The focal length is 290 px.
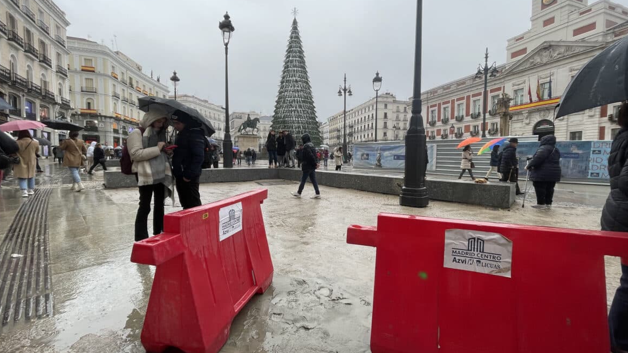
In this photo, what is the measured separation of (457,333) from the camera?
1626mm

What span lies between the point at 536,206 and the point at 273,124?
21.0 metres

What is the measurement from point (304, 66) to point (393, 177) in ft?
62.0

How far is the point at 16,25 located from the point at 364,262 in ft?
133

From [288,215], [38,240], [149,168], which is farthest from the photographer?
[288,215]

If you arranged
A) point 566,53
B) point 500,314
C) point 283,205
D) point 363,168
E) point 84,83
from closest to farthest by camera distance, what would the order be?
point 500,314 → point 283,205 → point 363,168 → point 566,53 → point 84,83

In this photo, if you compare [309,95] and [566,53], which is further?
[566,53]

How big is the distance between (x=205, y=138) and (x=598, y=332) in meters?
3.77

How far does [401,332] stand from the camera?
1.73 metres

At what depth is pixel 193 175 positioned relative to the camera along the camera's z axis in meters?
3.29

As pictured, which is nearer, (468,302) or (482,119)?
(468,302)

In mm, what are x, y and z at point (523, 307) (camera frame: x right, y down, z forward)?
(1085, 678, 1500)

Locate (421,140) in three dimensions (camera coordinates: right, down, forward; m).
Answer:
(2.38, -0.79, 6.42)

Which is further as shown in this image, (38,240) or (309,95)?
(309,95)

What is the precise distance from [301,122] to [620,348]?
23.2 meters

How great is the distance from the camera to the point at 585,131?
3260cm

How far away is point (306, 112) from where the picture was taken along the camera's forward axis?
2442 cm

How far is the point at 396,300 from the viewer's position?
1.74 metres

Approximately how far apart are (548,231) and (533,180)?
641cm

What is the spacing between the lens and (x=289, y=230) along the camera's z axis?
468 cm

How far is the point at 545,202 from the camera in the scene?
666 centimetres

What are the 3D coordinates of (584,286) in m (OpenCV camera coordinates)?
(1.32, 0.54, 1.41)

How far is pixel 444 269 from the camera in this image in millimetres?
1636
